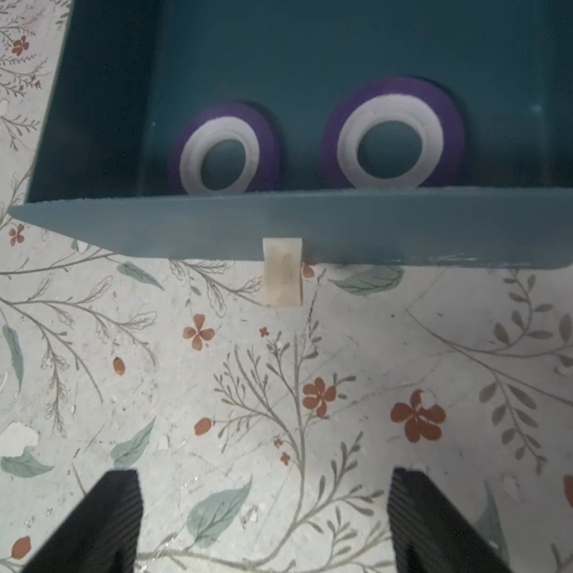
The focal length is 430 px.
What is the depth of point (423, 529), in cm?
8.4
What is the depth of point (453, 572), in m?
0.072
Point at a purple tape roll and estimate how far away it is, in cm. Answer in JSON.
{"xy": [398, 99], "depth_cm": 17.6}
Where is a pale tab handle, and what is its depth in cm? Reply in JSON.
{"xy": [282, 249], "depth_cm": 14.6}
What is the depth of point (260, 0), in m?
0.222
